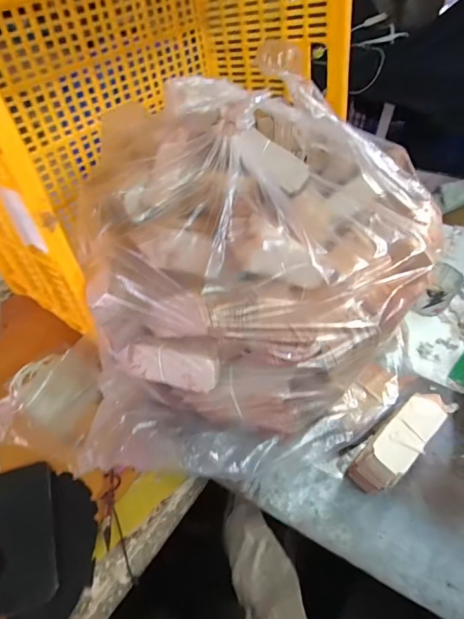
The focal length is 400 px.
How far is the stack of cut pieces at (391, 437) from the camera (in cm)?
42.4
